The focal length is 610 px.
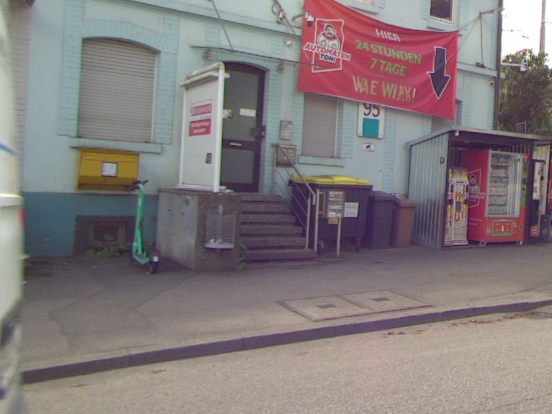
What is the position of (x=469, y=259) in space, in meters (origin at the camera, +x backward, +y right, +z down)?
(-10.27, 3.38, 0.90)

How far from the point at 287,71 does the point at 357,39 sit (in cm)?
163

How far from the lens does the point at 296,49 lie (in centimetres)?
1136

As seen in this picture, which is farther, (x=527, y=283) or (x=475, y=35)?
(x=475, y=35)

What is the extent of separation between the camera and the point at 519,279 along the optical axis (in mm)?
8798

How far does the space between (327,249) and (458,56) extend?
5.74 meters

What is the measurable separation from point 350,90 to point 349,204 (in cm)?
241

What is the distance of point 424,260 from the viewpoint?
10104mm

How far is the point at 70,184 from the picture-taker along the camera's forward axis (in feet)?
6.13

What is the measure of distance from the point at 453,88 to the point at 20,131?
12611 mm

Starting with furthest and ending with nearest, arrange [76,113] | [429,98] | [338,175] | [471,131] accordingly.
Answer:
1. [429,98]
2. [471,131]
3. [338,175]
4. [76,113]

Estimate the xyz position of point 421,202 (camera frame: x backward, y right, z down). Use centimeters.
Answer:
(-1222, 301, -6)

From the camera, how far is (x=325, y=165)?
1195 centimetres

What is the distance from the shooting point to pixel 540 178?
46.6 feet

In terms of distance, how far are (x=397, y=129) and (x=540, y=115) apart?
11.4m

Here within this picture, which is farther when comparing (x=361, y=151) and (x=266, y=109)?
(x=361, y=151)

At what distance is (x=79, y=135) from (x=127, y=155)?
14 centimetres

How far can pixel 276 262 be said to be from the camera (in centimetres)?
944

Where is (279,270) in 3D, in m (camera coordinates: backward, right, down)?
(-8.78, 0.07, 0.87)

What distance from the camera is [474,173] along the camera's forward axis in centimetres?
1232

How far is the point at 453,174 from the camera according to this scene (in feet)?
40.2

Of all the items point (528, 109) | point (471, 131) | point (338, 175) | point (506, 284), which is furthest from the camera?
point (528, 109)
